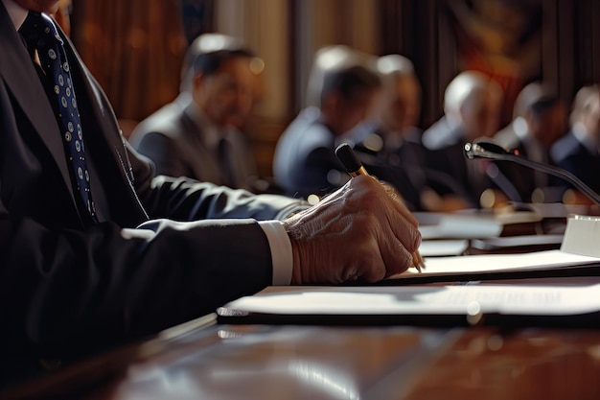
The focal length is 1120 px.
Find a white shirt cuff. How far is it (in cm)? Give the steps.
Location: (279, 250)
Edge pixels: (272, 221), (286, 284)
Span in the image = √((286 − 272)² + (284 − 221)²) = 65 px
Actual span ≈ 6.8 cm
Distance = focal length × actual span ÷ span in the image = 1120 × 6.8 ÷ 65 = 117.2 cm
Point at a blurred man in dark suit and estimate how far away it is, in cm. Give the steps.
Location: (206, 116)
Edge pixels: (187, 176), (233, 39)
Span in the image = √((233 − 187)² + (176 − 39)²) = 145 px
Actual span ≈ 43.7 cm
Distance = focal length × actual span ÷ span in the image = 1120 × 43.7 ÷ 145 = 337.5 cm
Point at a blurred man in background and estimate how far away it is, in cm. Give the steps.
Location: (325, 125)
Edge pixels: (294, 196), (357, 58)
Span in the image = √((357 − 294)² + (196 − 58)²) = 152 px
Actual span ≈ 50.0 cm
Distance = focal length × actual span ÷ span in the image = 1120 × 50.0 ÷ 152 = 368.4 cm
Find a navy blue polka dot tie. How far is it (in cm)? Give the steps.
Location: (61, 98)
Edge pixels: (34, 11), (96, 221)
Span in the image = √((96 − 34)² + (221 − 11)²) = 219 px
Actual span ≈ 26.3 cm
Distance = focal length × actual span ÷ span in the image = 1120 × 26.3 ÷ 219 = 134.5 cm
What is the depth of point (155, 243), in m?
1.105
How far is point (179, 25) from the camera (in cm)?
416.5
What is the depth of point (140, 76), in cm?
397.8
